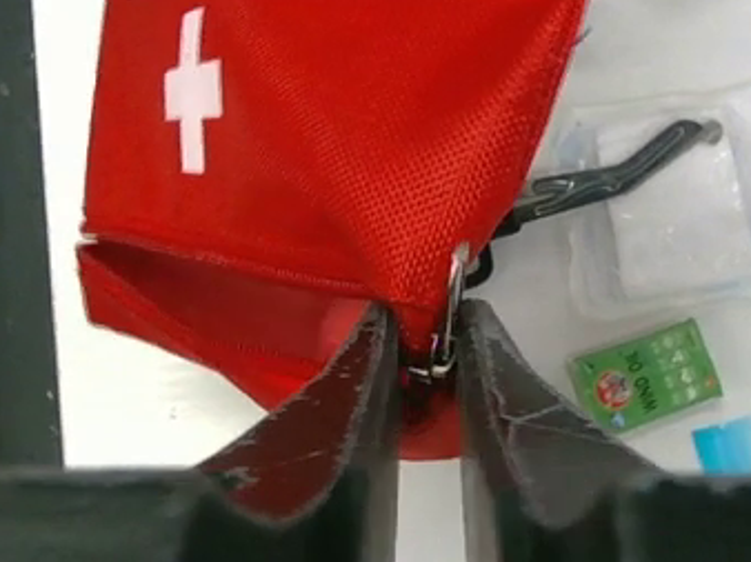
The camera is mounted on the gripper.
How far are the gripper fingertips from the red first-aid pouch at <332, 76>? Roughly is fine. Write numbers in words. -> Forty-six millimetres.
